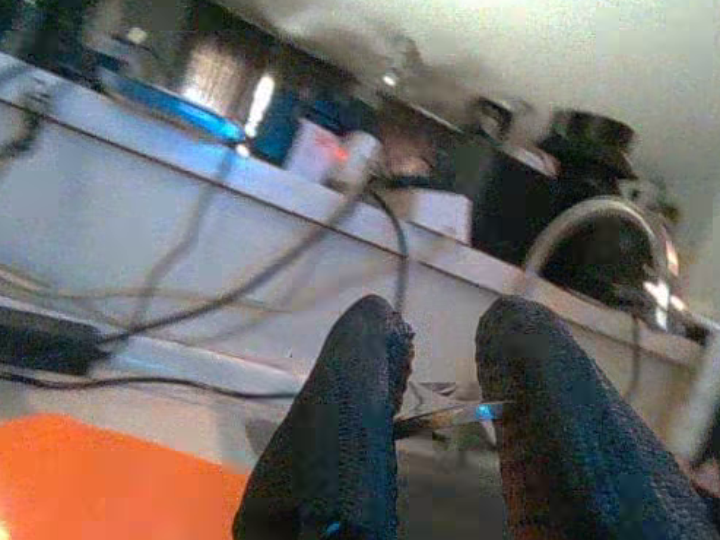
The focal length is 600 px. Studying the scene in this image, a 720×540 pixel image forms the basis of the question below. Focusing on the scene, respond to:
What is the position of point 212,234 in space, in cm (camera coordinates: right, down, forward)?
(-14.1, -3.4, 58.0)

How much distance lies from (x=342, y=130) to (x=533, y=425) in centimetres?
60.1

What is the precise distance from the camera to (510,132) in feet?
2.657

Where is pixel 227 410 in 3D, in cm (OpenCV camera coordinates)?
(-12.5, 13.3, 56.3)

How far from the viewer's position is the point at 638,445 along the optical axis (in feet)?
0.206

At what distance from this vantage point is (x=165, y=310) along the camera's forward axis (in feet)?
1.882

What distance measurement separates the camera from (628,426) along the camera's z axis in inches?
2.55

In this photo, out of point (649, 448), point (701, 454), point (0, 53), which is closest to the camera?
point (649, 448)

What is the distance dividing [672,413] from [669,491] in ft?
2.959

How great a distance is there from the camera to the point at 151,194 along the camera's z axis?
56.0 centimetres

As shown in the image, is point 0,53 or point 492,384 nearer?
point 492,384

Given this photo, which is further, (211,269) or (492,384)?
(211,269)

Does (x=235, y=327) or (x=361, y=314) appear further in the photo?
(x=235, y=327)

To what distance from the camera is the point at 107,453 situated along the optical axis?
0.297 m

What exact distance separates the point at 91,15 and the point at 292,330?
13.71 inches

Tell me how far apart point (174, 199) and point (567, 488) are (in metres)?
0.548

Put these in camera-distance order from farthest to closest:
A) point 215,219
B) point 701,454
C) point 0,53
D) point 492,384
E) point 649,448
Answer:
point 701,454 > point 215,219 > point 0,53 > point 492,384 > point 649,448

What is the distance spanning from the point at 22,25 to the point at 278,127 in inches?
9.44

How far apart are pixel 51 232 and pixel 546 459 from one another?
0.557 meters

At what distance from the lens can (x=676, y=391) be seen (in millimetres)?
828

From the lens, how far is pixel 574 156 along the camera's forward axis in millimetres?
862

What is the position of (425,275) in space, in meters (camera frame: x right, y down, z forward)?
(0.075, 0.006, 0.669)

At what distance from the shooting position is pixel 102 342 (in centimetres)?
54.2
